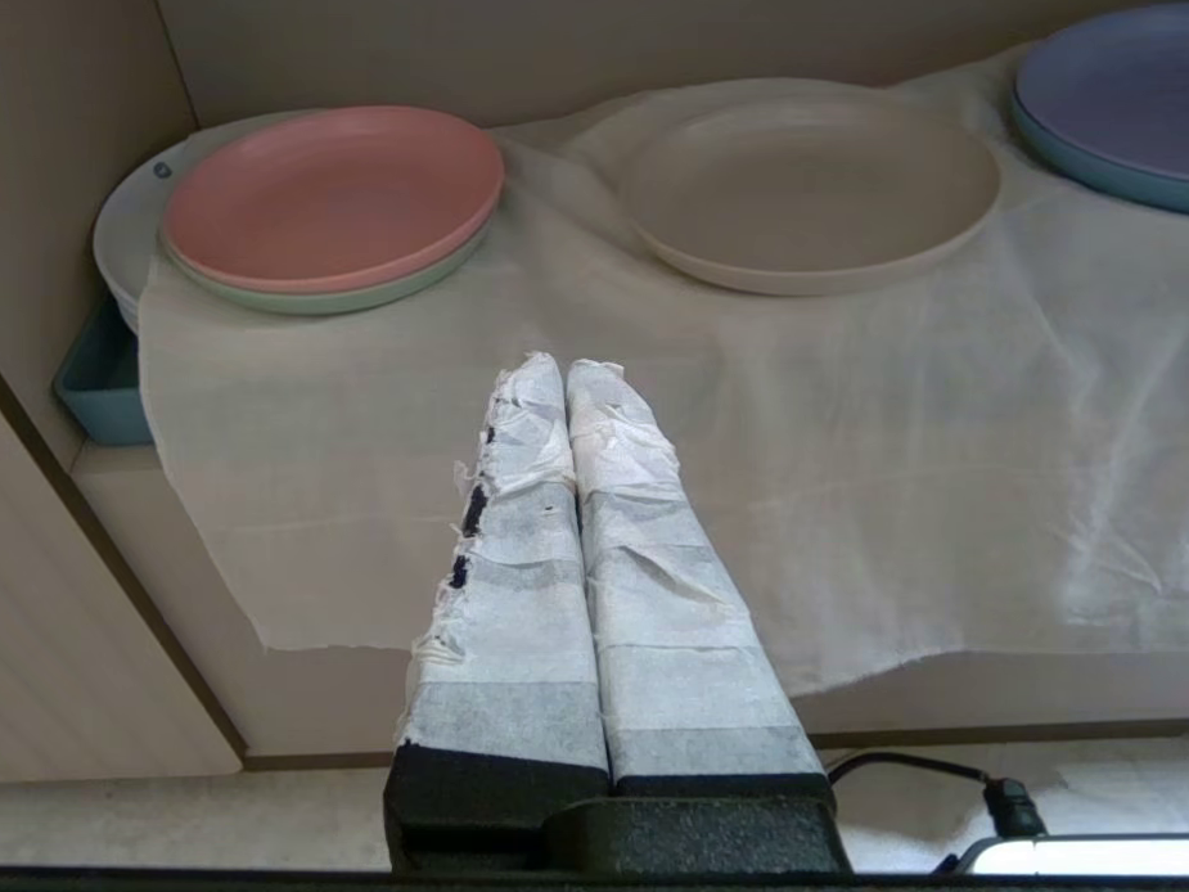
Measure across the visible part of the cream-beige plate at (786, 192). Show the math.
Actual span ~ 20.7 cm
Endpoints: (615, 203), (1000, 180)
Span in the image = sqrt((1000 - 615)**2 + (203 - 180)**2) = 386 px
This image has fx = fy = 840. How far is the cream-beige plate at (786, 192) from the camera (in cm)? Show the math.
Depth = focal length * actual span / span in the image = 840 * 20.7 / 386 = 45.0 cm
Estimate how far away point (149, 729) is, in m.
0.662
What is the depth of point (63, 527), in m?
0.476
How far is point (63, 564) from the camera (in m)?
0.501
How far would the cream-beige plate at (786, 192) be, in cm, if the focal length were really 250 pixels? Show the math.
Depth = focal length * actual span / span in the image = 250 * 20.7 / 386 = 13.4 cm
